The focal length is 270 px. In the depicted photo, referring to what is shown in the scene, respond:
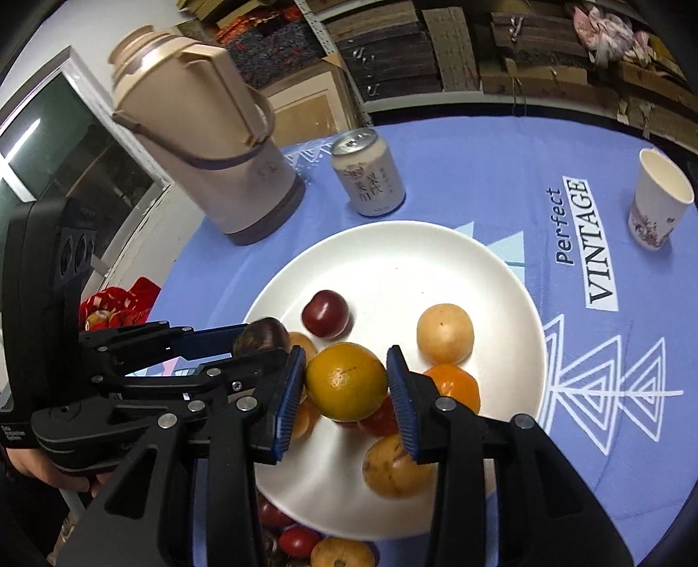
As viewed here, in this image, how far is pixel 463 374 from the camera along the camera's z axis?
0.460 ft

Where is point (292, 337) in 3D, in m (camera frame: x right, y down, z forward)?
(-0.042, 0.040, 0.208)

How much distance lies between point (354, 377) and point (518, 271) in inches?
7.12

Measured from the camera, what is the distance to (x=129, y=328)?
14.0cm

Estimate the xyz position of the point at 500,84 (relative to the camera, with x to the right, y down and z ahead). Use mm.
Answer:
(604, -788, 682)

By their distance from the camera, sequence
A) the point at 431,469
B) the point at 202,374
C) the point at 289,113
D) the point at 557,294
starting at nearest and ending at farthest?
the point at 202,374 < the point at 431,469 < the point at 557,294 < the point at 289,113

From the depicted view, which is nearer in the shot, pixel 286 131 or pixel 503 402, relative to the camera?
pixel 503 402

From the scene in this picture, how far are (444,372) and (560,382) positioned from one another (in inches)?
3.95

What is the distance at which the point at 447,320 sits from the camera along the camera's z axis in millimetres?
168

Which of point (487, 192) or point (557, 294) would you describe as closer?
point (557, 294)

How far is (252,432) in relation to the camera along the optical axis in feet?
0.220

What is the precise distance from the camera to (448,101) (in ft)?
2.897

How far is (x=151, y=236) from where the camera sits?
1.028 meters

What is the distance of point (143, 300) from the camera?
2.532 feet

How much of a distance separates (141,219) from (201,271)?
1.032m

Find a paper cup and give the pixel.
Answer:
[659,205]

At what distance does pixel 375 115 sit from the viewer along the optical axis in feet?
3.627

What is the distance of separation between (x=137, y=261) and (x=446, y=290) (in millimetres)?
1314

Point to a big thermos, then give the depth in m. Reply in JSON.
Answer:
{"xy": [210, 144], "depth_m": 0.255}
